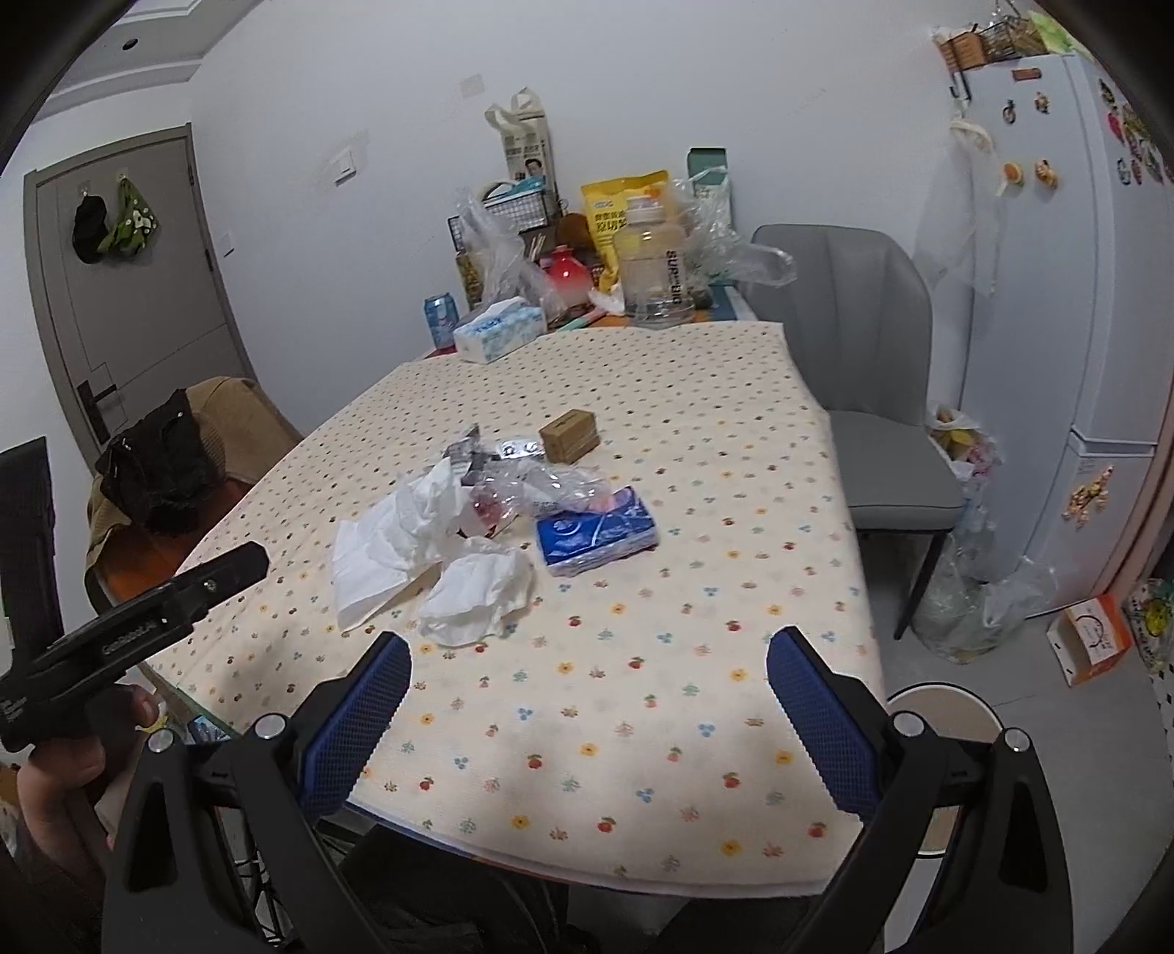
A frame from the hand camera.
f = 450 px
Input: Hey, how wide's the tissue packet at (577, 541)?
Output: approximately 34 millimetres
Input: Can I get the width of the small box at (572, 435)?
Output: approximately 52 millimetres
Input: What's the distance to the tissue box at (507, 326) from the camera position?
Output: approximately 693 millimetres
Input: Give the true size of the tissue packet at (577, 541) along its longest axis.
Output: approximately 72 millimetres
